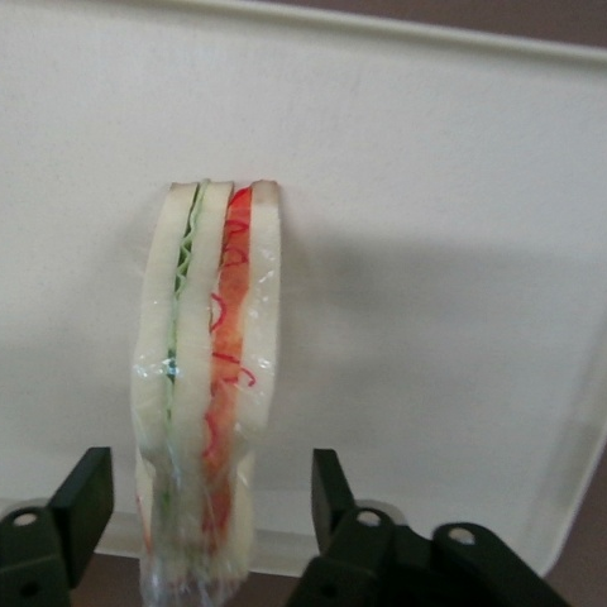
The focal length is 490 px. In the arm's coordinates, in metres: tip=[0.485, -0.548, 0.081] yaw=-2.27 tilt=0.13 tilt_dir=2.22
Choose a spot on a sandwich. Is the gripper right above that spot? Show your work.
Sandwich: at (208, 380)
Spot straight below the gripper: (214, 467)
Error right in the picture ≈ -0.001 m
Error up in the picture ≈ 0.035 m
Picture right, in the arm's axes = (cos(yaw), sin(yaw)) = (cos(-2.27), sin(-2.27)) = (-0.644, -0.765)
Picture up, in the arm's axes = (-sin(yaw), cos(yaw)) = (0.765, -0.644)
Move = error right · picture right + error up · picture up = -0.001 · (-0.644, -0.765) + 0.035 · (0.765, -0.644) = (0.027, -0.022) m
Goal = tip + move = (0.485, -0.548) + (0.027, -0.022) = (0.512, -0.570) m
Distance to move = √(0.027² + (-0.022)²) = 0.035 m
Lined up (within 0.02 m)? 0.035 ≥ 0.02, so no
